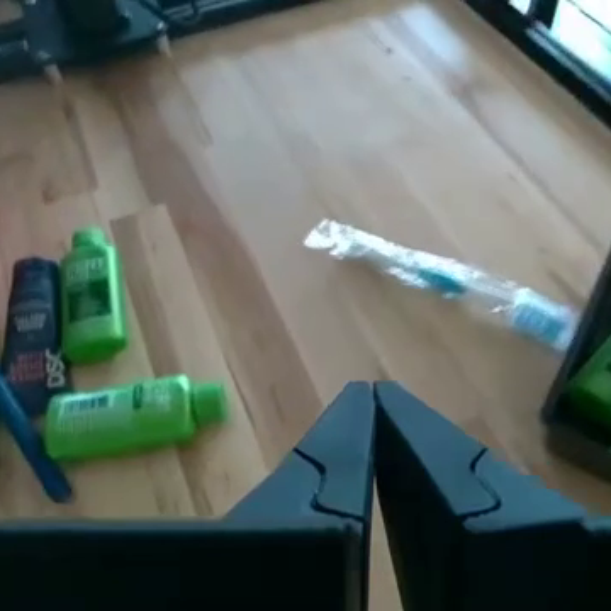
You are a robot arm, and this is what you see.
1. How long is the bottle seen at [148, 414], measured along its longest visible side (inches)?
3.9 in
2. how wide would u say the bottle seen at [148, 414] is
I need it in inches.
1.4 in
